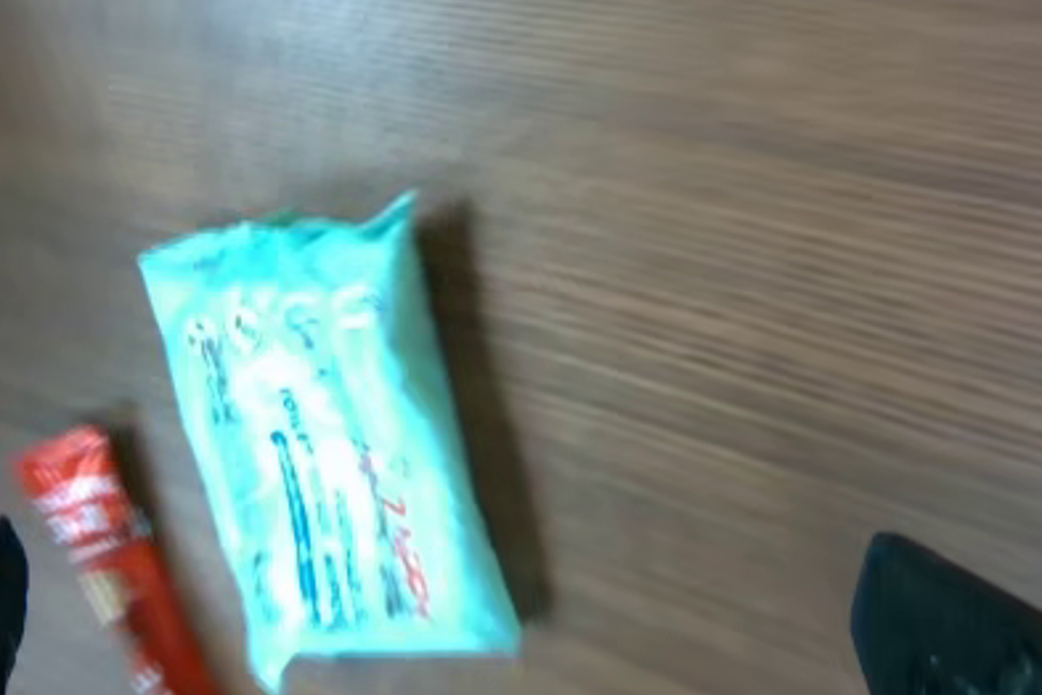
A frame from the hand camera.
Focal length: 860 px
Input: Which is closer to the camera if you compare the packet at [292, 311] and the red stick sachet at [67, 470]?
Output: packet
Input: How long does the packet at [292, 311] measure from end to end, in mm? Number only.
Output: 110
